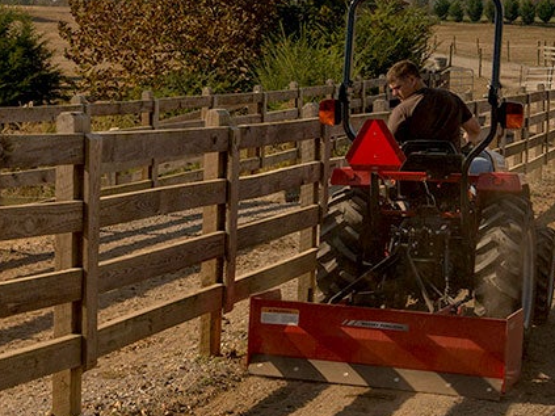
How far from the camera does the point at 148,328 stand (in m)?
7.00

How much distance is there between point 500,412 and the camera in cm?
681

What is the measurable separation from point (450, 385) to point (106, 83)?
26.0 meters

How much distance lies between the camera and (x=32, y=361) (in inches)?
233

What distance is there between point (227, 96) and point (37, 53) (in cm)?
993

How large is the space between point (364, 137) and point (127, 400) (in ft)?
6.86

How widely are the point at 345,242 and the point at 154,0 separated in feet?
75.4

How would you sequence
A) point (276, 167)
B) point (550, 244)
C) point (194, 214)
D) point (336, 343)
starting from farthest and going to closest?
1. point (276, 167)
2. point (194, 214)
3. point (550, 244)
4. point (336, 343)

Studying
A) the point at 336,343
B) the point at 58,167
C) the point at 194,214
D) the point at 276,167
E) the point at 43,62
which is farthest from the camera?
the point at 43,62

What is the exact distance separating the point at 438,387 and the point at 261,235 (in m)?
1.80

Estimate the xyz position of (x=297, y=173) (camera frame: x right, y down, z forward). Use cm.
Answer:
(14, -24, 889)

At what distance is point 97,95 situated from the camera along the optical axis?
32.0 m

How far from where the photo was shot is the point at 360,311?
7295 millimetres

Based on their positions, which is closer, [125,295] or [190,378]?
[190,378]

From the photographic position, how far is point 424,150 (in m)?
7.88

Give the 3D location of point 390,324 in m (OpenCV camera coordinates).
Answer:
(0.63, 0.66, 7.21)

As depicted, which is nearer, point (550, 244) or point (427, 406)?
point (427, 406)

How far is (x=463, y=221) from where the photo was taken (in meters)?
7.77

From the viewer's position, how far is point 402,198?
7992mm

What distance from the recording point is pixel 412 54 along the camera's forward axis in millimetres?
28478

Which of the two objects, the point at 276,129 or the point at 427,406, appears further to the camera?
the point at 276,129

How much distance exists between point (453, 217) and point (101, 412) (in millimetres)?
2493

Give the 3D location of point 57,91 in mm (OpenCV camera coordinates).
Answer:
(-4734, -2511, 27808)
